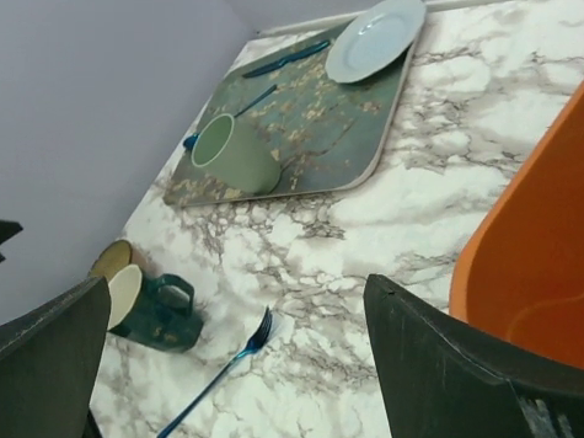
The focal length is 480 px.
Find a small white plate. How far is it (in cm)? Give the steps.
Pixel: (381, 33)
Opposite edges: (325, 72), (425, 6)
Apparent size = sqrt((425 - 325)^2 + (72 - 6)^2) = 120 px
Real size: about 15.0 cm
Depth = focal length * real size / apparent size = 480 * 15.0 / 120 = 60.0 cm
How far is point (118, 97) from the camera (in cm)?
94.3
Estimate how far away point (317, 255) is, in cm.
54.1
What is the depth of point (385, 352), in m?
0.125
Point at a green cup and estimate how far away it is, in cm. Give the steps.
Pixel: (229, 150)
Opposite edges: (199, 132), (278, 178)
Apparent size = sqrt((278 - 199)^2 + (178 - 132)^2) = 91 px
Real size: about 12.2 cm
Depth = focal length * real size / apparent size = 480 * 12.2 / 91 = 64.4 cm
